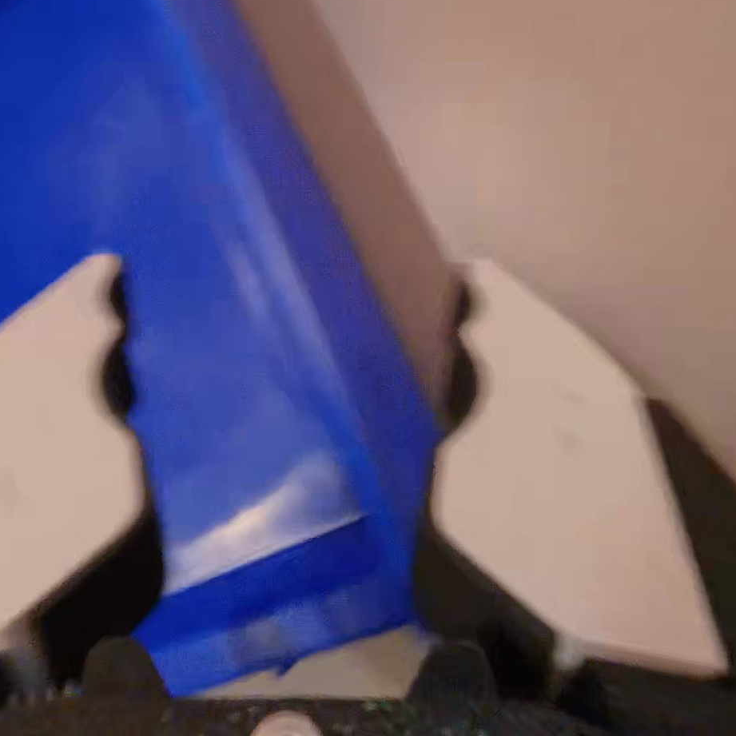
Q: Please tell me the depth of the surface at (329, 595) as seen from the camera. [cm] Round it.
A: 16
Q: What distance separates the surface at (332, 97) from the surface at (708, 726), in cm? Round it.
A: 20
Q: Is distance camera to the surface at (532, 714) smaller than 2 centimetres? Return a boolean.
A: false
